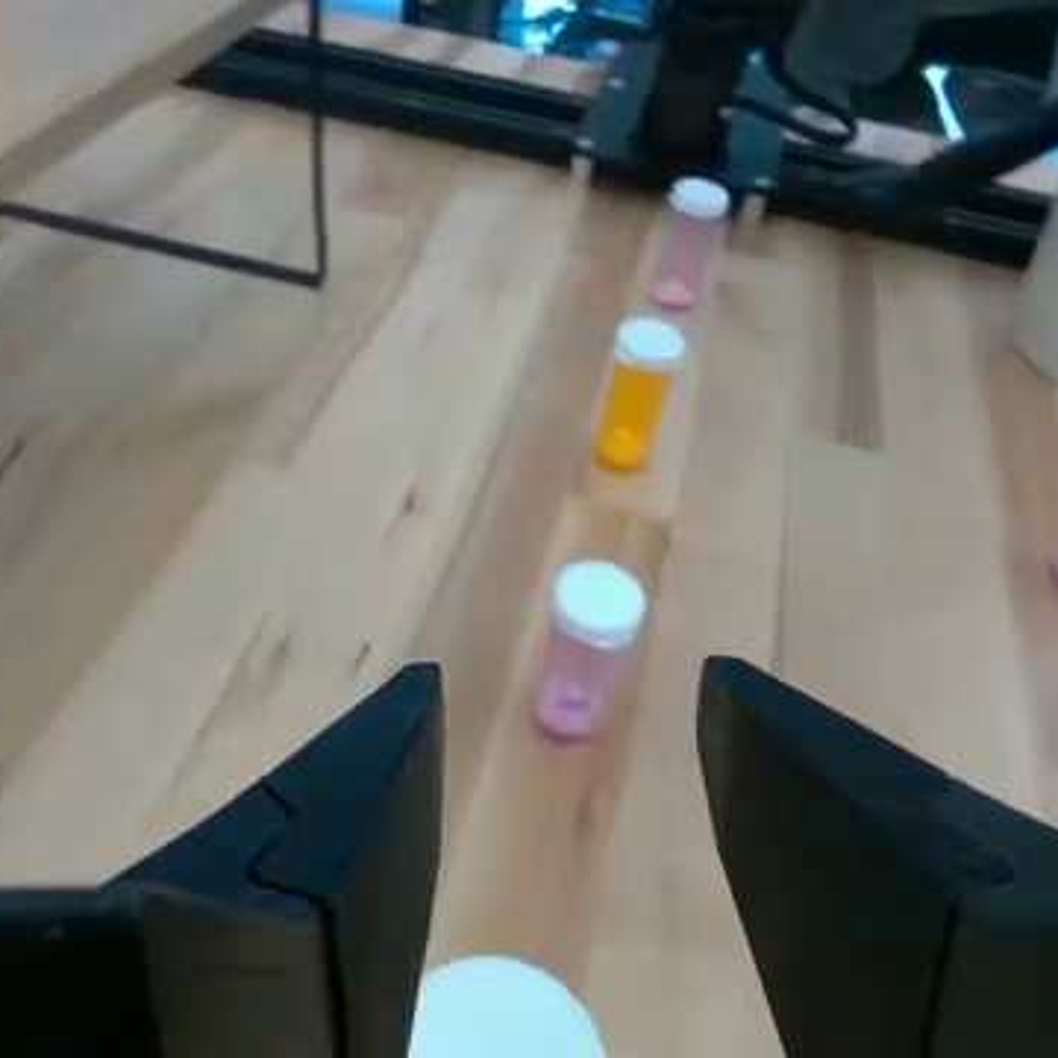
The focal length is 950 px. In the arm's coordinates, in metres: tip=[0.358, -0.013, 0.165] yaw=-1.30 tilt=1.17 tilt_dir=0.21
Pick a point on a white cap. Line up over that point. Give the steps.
White cap: at (601, 603)
Going straight down, the gripper lands at: (466, 1037)
Error right in the image ~ 0.037 m
Error up in the image ~ 0.117 m
Image right, in the arm's axes = (cos(yaw), sin(yaw)) = (cos(-1.30), sin(-1.30)) = (0.267, -0.964)
Image up, in the arm's axes = (-sin(yaw), cos(yaw)) = (0.964, 0.267)
Move = error right * image right + error up * image up = 0.037 * (0.267, -0.964) + 0.117 * (0.964, 0.267) = (0.123, -0.004) m
Goal = tip + move = (0.358, -0.013) + (0.123, -0.004) = (0.481, -0.017) m
Length of the move = sqrt(0.123**2 + (-0.004)**2) = 0.123 m
Lined up before the move (within 0.02 m)? 0.123 >= 0.02, so no
